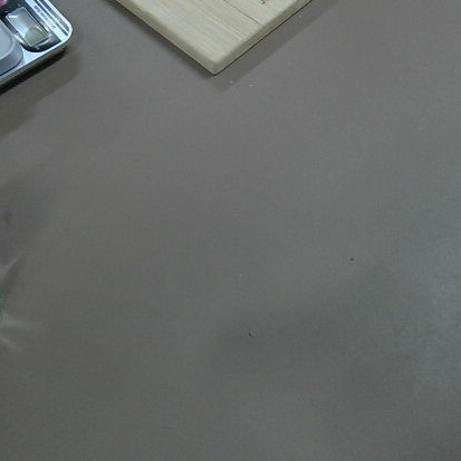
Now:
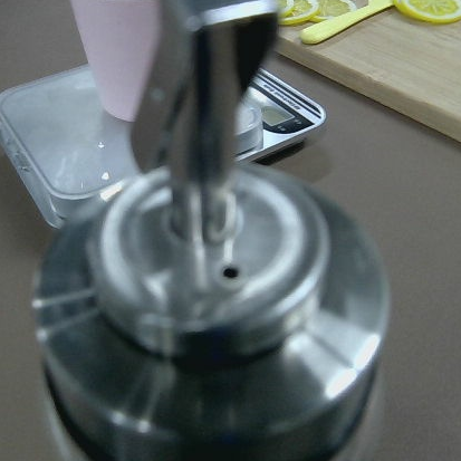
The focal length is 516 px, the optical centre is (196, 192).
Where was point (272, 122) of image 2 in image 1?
[32, 42]
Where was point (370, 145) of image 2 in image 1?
[109, 50]
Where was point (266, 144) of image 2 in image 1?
[25, 62]
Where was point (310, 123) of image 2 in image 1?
[59, 40]
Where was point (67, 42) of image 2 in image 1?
out of view
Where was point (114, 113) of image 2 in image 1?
out of view
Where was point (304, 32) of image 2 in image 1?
out of view
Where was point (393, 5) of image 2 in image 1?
out of view
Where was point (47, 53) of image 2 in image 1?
out of view
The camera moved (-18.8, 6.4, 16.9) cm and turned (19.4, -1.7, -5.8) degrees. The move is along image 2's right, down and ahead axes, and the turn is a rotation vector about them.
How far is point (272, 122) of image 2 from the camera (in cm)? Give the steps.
Match in image 1: (32, 42)
Lens distortion: small
Without the rotation = (32, 42) rotated by (-19.4, 1.7, 5.8) degrees = (62, 207)
Disparity in x = 62 - 272 = -210 px
Pixels from centre = 62 - 196 = -134 px
Depth = (focal length * move right - pixels from centre * move ahead) / disparity = (516 * (-18.8) - (-134) * 16.9) / (-210) = (-9700.8 - (-2264.6)) / (-210) = -7436.2 / (-210) = 35.4 cm
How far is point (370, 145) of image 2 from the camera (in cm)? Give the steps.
Match in image 1: (109, 50)
Lens distortion: small
Without the rotation = (109, 50) rotated by (-19.4, 1.7, 5.8) degrees = (133, 221)
Disparity in x = 133 - 370 = -237 px
Pixels from centre = 133 - 196 = -63 px
Depth = (focal length * move right - pixels from centre * move ahead) / disparity = (516 * (-18.8) - (-63) * 16.9) / (-237) = (-9700.8 - (-1064.7)) / (-237) = -8636.1 / (-237) = 36.4 cm
